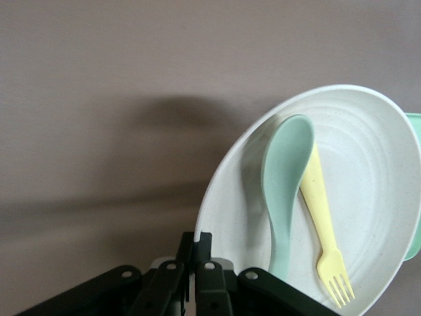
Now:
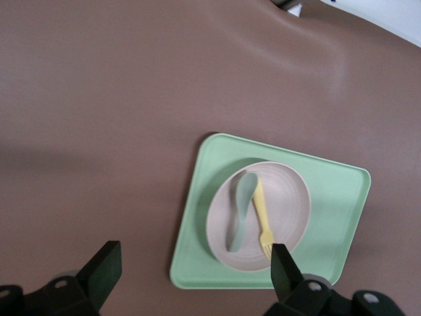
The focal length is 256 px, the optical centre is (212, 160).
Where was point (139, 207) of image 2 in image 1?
hidden
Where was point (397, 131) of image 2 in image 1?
out of view
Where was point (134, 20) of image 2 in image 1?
out of view
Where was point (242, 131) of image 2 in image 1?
hidden
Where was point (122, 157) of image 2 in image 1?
[180, 165]
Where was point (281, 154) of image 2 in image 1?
hidden
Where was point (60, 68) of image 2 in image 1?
[72, 53]
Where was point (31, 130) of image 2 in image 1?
[52, 156]
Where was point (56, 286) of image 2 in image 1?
on the gripper
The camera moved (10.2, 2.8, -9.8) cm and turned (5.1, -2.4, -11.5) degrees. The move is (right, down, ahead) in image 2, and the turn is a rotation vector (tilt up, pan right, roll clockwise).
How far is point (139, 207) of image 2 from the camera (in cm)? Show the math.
Same point in image 1: hidden, so can't triangulate
Estimated depth ≈ 37.8 cm
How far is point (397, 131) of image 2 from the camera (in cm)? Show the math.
Same point in image 1: out of view, so can't triangulate
Estimated depth ≈ 53.0 cm
